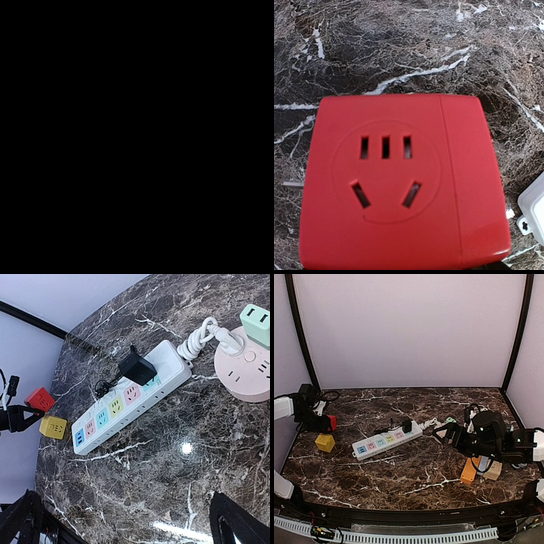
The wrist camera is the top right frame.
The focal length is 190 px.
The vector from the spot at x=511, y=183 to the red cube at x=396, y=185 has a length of seventeen centimetres.
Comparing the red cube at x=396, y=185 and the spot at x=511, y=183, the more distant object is the spot at x=511, y=183.
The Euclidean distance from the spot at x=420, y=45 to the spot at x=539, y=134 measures fifteen centimetres.
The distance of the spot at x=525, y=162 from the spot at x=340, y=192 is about nineteen centimetres.
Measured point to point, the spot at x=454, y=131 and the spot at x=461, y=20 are seventeen centimetres apart.
